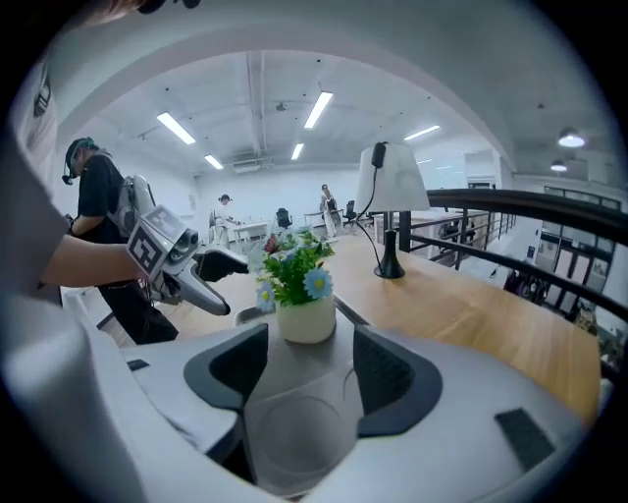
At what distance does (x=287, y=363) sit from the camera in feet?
0.61

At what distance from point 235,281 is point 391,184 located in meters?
0.56

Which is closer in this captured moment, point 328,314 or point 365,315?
point 328,314

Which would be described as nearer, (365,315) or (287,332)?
(287,332)

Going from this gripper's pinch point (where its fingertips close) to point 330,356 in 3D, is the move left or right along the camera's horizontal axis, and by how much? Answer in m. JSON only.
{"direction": "right", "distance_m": 0.033}

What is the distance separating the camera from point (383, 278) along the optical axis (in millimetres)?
411

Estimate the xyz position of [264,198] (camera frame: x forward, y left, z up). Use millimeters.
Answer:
(5251, 1827, 1935)

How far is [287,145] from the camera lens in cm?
435.7

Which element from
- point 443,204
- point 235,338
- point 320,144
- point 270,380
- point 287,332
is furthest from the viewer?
point 320,144

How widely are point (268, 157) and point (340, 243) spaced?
5.35 m

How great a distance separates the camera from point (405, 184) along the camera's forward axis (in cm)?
28.4

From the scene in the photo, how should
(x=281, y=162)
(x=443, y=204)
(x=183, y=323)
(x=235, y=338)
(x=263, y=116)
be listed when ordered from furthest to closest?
(x=281, y=162) > (x=263, y=116) > (x=443, y=204) > (x=183, y=323) > (x=235, y=338)

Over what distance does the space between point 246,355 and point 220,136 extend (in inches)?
192.63

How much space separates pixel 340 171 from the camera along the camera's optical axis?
18.057 feet

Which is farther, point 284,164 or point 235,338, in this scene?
point 284,164

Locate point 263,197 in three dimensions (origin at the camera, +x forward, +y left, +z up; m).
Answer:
(5.240, 1.864, 1.972)

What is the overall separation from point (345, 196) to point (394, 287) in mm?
5839

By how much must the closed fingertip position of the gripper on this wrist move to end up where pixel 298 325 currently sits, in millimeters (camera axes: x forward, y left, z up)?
(103, 15, -61)

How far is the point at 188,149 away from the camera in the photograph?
2.92m

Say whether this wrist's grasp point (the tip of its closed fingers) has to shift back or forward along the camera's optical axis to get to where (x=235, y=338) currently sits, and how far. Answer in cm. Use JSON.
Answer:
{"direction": "back", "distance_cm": 4.5}

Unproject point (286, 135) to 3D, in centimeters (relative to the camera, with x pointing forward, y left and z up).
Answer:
(372.9, 80.5, 344.3)

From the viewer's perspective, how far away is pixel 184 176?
3.87m

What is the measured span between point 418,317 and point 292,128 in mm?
4833

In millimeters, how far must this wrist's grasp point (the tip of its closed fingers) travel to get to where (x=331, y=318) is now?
140

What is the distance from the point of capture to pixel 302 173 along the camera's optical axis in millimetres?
5340

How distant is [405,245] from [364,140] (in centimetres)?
527.5

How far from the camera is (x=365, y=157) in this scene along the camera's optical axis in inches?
12.98
